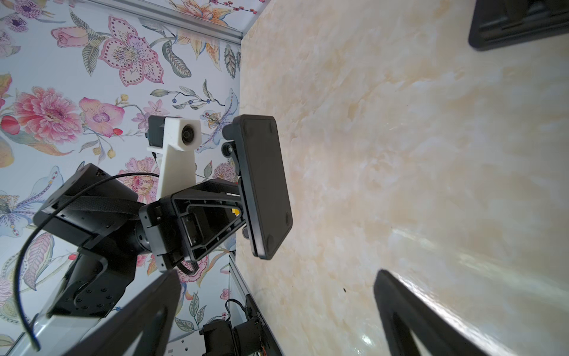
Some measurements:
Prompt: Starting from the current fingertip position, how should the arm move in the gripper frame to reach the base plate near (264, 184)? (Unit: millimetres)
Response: 12 mm to the left, 9 mm up, 72 mm forward.

